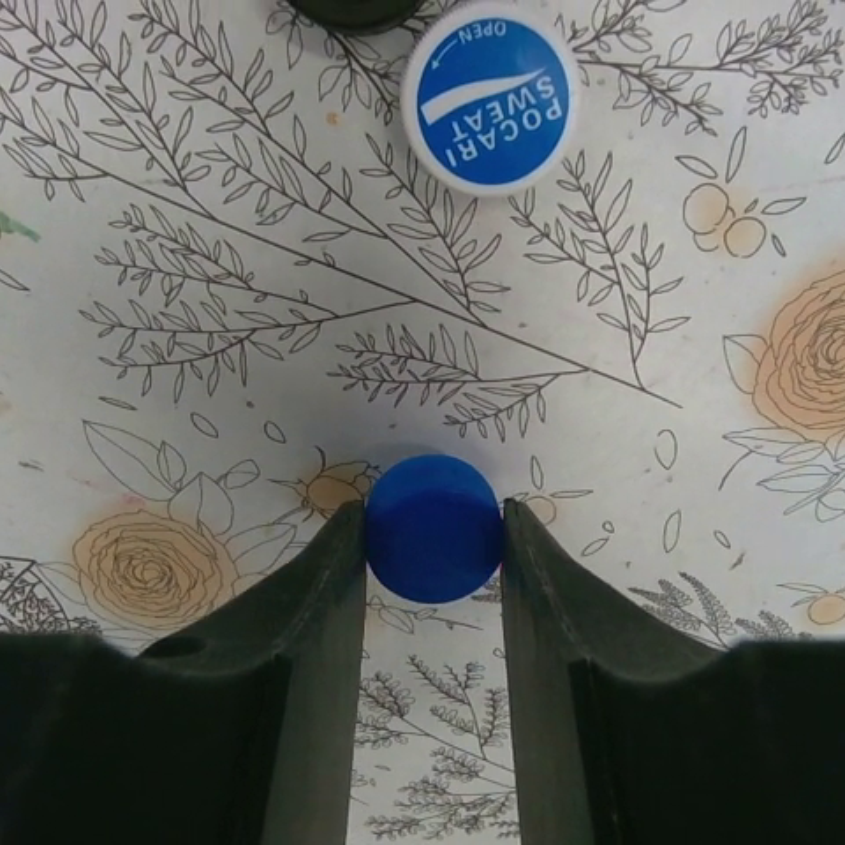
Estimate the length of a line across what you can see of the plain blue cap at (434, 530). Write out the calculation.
Real span ~ 3.2 cm
Edge pixels: (434, 455), (434, 602)
Span in pixels = 602 - 455 = 147 px
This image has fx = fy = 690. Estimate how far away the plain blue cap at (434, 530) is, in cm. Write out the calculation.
Distance from the camera = focal length * real span / span in pixels = 690 * 3.2 / 147 = 15.0 cm
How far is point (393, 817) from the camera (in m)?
0.229
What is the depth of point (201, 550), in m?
0.171
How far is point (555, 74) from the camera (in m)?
0.108
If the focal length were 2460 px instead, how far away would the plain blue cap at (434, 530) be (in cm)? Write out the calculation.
Distance from the camera = focal length * real span / span in pixels = 2460 * 3.2 / 147 = 53.6 cm
